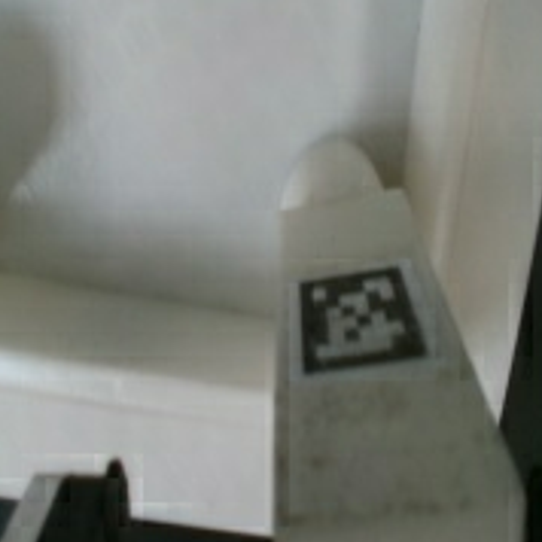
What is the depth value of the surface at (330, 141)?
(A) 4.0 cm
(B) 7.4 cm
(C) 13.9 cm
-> C
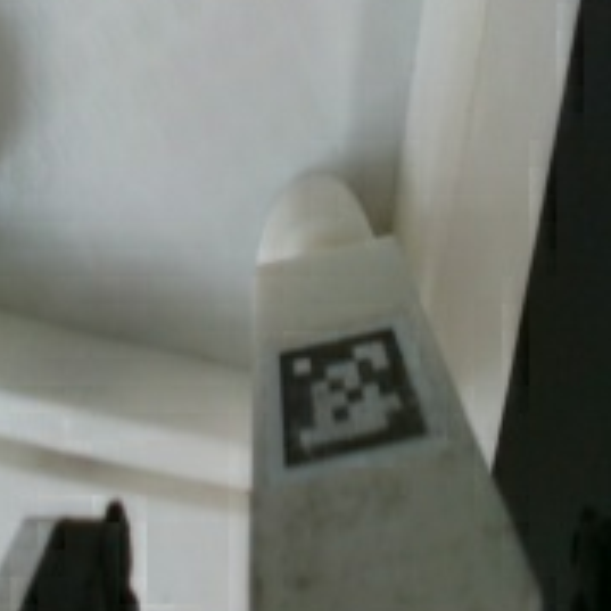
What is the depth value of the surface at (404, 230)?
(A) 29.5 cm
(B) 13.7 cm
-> B
